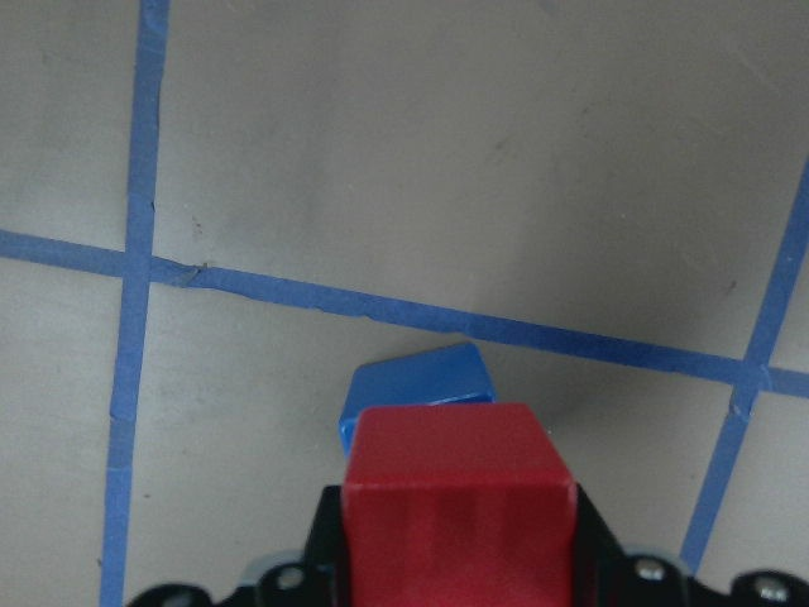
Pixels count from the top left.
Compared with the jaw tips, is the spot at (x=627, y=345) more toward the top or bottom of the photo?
top
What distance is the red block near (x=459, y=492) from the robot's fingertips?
3.1 centimeters
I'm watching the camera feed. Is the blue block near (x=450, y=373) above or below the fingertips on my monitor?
above
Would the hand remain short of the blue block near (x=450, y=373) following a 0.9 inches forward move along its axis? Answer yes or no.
yes
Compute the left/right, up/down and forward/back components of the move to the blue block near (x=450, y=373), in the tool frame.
right by 0.3 centimeters; up by 3.0 centimeters; forward by 3.9 centimeters
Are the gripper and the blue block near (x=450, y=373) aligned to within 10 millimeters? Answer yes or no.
no
